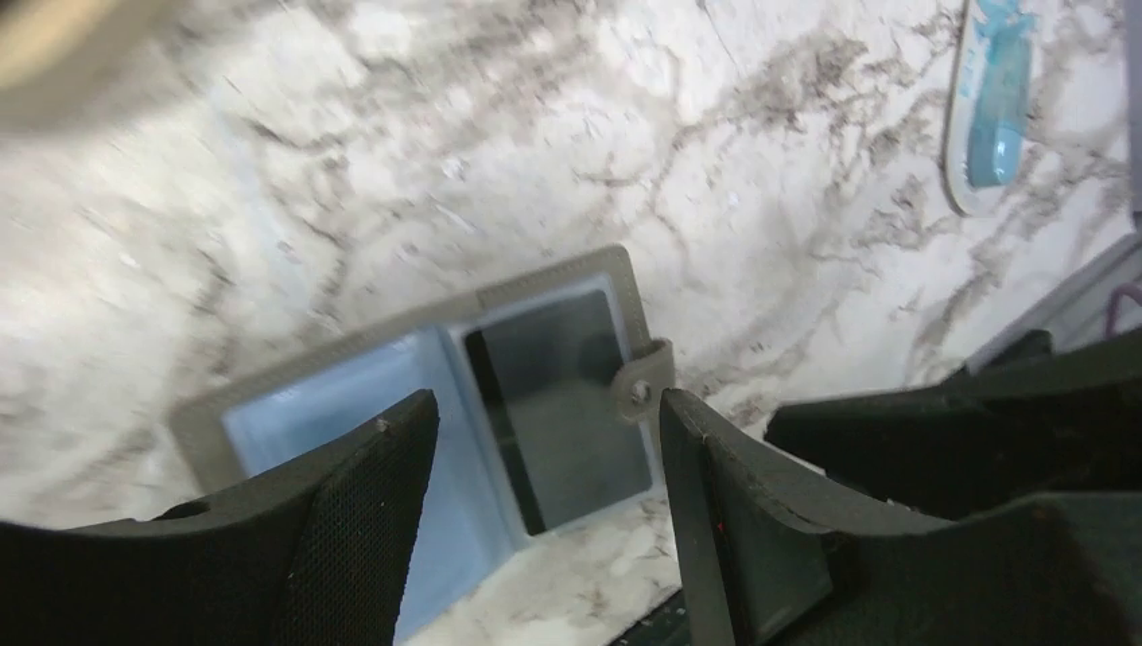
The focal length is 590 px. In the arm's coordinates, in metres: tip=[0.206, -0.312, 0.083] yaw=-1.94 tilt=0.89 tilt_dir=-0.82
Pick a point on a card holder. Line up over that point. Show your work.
Card holder: pixel (536, 357)
Where the gripper would land: (469, 367)
Error right in the picture ≈ 0.024 m
Error up in the picture ≈ 0.002 m
Picture right, in the arm's axes = (cos(yaw), sin(yaw)) = (cos(-1.94), sin(-1.94)) = (-0.361, -0.933)
Picture up, in the arm's axes = (-sin(yaw), cos(yaw)) = (0.933, -0.361)
Move = error right × picture right + error up × picture up = 0.024 × (-0.361, -0.933) + 0.002 × (0.933, -0.361) = (-0.007, -0.023) m
New position = tip + move = (0.206, -0.312) + (-0.007, -0.023) = (0.199, -0.335) m
Length of the move = √((-0.007)² + (-0.023)²) = 0.024 m
Lined up already (within 0.02 m)? 0.024 ≥ 0.02, so no
